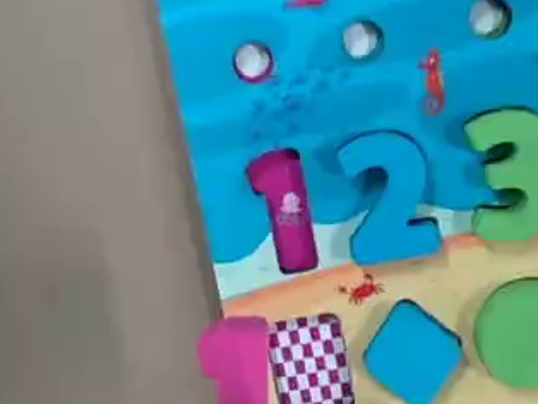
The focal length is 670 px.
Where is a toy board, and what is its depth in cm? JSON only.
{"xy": [502, 79], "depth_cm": 19.5}
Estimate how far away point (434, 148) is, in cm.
19.8
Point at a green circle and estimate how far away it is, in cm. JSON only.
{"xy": [532, 329], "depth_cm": 20.3}
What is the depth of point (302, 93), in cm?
19.7
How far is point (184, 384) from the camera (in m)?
0.22
